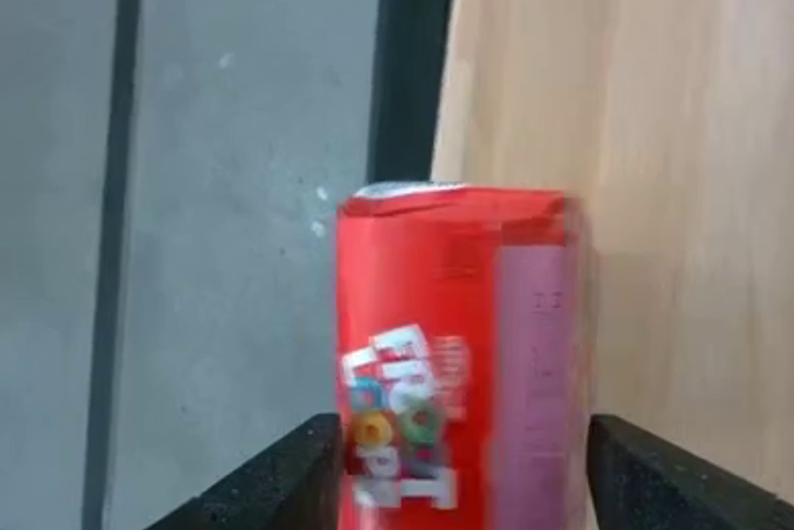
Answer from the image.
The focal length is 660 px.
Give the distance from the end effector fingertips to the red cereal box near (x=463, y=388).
It's 0.7 inches.
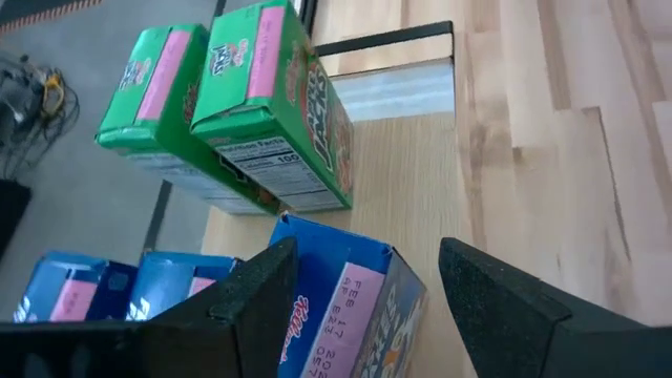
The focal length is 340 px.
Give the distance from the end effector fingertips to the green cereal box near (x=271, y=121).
It's 2.7 inches.
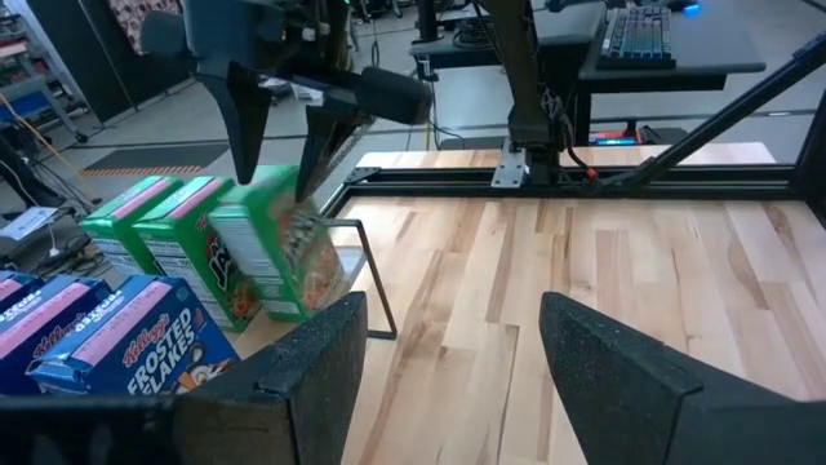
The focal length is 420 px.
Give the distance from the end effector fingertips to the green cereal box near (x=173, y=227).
It's 10.7 inches.
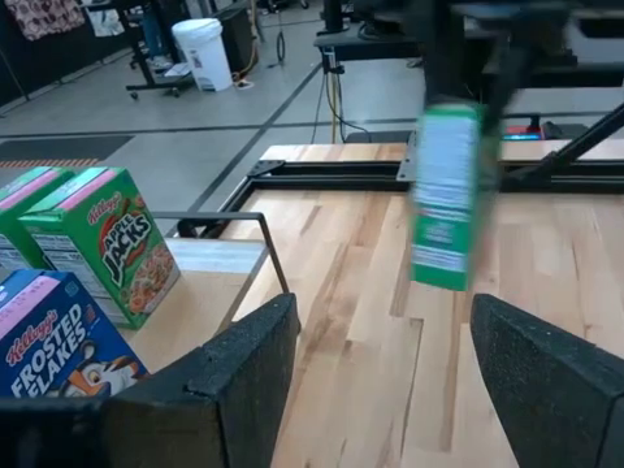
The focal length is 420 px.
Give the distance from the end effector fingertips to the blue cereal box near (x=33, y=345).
It's 8.0 inches.
